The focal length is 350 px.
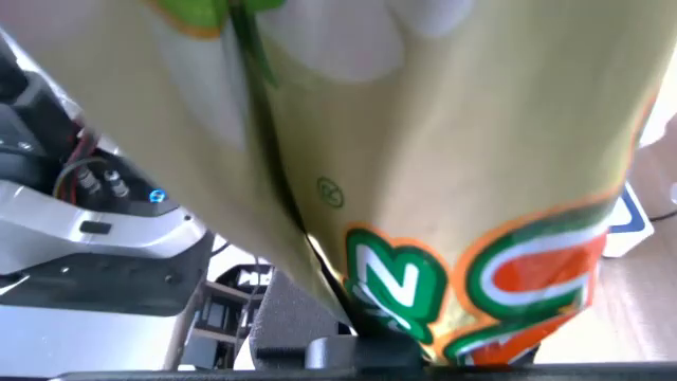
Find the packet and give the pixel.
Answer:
(423, 158)

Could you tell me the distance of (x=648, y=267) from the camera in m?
0.419

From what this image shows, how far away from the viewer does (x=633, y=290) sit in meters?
0.404

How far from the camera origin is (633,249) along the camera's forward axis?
434 mm

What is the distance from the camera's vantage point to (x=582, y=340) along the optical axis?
374mm

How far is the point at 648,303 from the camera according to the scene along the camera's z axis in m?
0.395
